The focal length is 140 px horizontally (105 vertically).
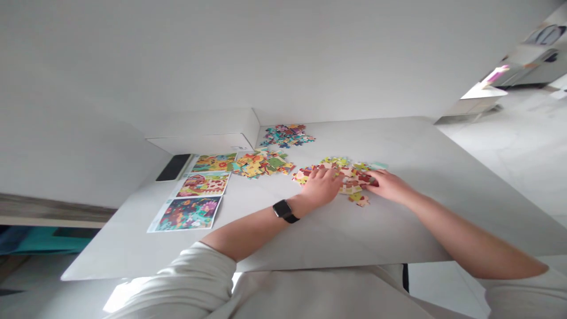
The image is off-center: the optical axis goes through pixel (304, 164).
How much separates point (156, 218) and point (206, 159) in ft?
0.956

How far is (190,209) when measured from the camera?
0.436 m

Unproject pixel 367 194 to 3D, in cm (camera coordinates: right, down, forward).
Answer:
(19.7, 12.6, 43.7)

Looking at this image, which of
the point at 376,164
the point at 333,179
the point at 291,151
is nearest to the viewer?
the point at 333,179

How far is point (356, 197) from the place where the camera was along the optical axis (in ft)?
1.415

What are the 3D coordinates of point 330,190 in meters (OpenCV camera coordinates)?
(0.066, 0.093, 0.364)

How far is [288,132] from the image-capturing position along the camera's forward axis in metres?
0.663

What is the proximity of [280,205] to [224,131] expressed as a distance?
0.487 metres

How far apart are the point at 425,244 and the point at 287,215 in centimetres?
33.8

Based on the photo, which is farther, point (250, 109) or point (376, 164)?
point (250, 109)

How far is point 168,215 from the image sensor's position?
0.429 metres

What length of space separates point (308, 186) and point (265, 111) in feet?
1.993

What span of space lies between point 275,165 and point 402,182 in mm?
402

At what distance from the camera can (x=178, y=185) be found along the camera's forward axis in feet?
1.655

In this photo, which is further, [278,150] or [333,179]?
[278,150]

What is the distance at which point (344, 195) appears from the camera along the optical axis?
0.436m

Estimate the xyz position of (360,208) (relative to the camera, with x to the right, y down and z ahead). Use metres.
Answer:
(0.160, 0.171, 0.402)

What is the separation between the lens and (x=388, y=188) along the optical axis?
36.2 cm

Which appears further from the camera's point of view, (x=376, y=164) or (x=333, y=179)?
(x=376, y=164)

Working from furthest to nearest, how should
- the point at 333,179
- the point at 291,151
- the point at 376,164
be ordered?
the point at 291,151 > the point at 376,164 > the point at 333,179

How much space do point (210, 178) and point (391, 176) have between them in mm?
596

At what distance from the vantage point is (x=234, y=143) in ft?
1.911

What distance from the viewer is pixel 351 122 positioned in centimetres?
70.8
